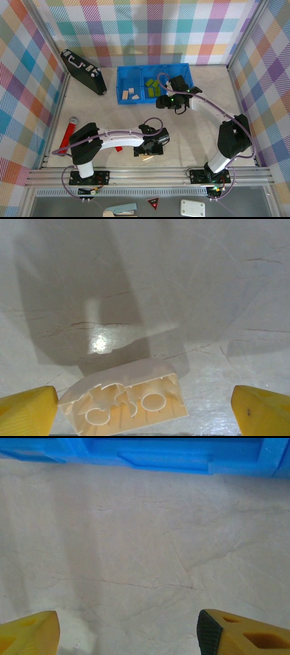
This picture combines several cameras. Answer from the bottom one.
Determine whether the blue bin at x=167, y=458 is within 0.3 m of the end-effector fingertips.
yep
